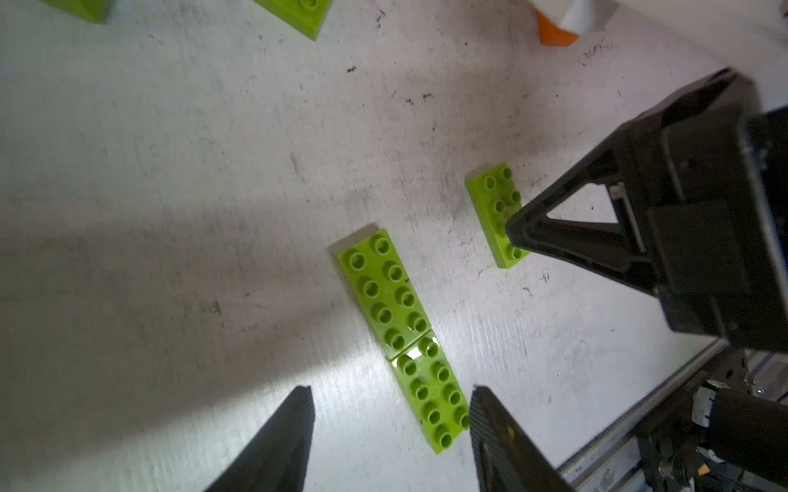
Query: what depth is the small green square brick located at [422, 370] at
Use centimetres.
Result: Approx. 16.1 centimetres
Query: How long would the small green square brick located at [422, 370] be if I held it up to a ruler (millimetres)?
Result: Approx. 62 millimetres
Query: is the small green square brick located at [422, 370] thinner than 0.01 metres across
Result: No
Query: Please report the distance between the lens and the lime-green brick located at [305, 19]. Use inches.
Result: Approx. 5.6 inches
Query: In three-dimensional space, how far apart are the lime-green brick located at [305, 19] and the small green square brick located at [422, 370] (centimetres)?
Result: Approx. 19.0 centimetres
